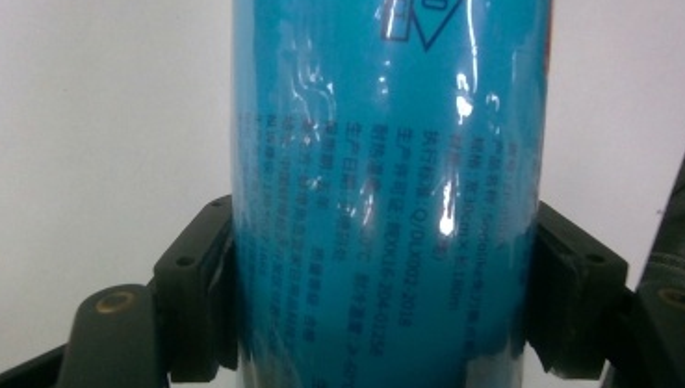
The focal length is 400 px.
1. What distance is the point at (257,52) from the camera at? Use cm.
Looks like 6.6 centimeters.
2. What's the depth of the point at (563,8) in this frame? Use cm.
About 22.1 centimeters from the camera.
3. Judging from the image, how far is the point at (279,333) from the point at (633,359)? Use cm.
5.8 centimeters
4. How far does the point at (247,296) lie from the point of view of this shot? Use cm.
I'd say 7.4 centimeters.
